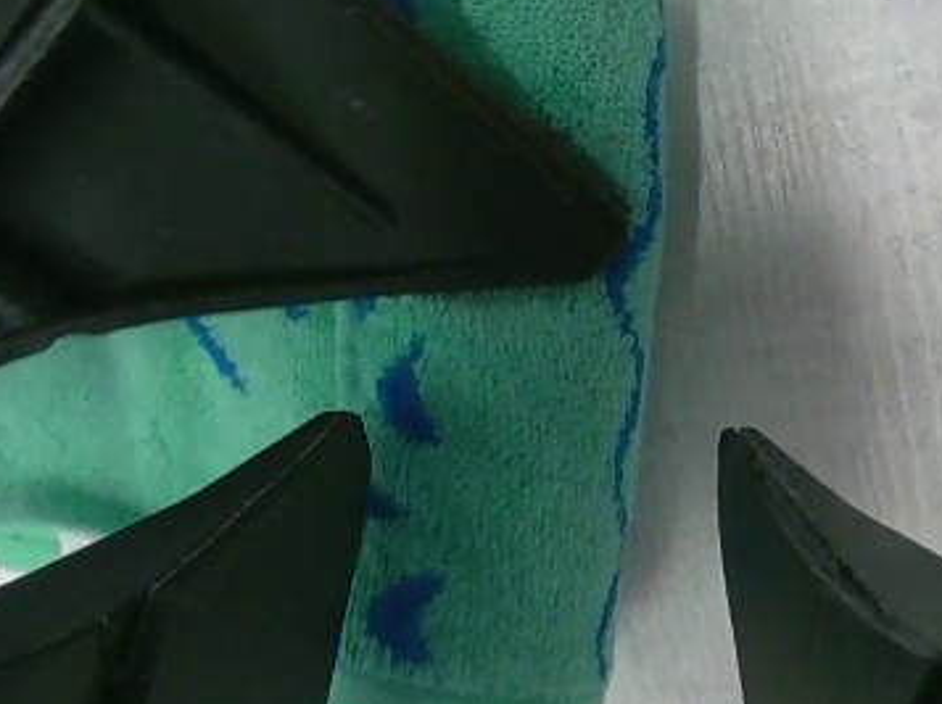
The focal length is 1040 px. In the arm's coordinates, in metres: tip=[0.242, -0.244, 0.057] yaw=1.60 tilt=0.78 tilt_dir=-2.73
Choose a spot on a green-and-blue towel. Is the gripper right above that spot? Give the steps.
Green-and-blue towel: at (500, 402)
Spot straight below the gripper: (555, 435)
Offset right in the picture ~ -0.008 m
Offset up in the picture ~ 0.005 m
Picture right, in the arm's axes = (cos(yaw), sin(yaw)) = (cos(1.60), sin(1.60)) = (-0.029, 1.000)
Picture up, in the arm's axes = (-sin(yaw), cos(yaw)) = (-1.000, -0.029)
Move = offset right * picture right + offset up * picture up = -0.008 * (-0.029, 1.000) + 0.005 * (-1.000, -0.029) = (-0.005, -0.008) m
New position = tip + move = (0.242, -0.244) + (-0.005, -0.008) = (0.237, -0.252) m
Length of the move = sqrt((-0.005)**2 + (-0.008)**2) = 0.009 m
Lined up (within 0.02 m)? 0.009 < 0.02, so yes
